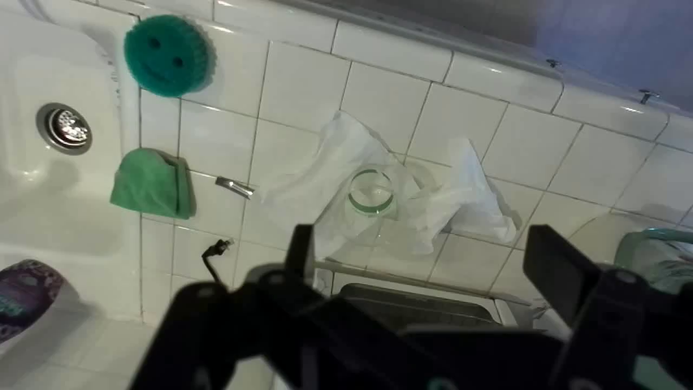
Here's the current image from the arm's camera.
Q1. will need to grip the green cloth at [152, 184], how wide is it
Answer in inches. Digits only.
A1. 4.8

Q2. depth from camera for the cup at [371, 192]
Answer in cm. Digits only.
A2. 61.8

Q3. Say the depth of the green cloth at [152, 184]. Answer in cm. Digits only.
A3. 60.8

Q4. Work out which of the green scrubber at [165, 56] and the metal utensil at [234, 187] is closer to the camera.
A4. green scrubber

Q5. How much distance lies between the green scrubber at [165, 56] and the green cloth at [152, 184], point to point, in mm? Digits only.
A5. 204

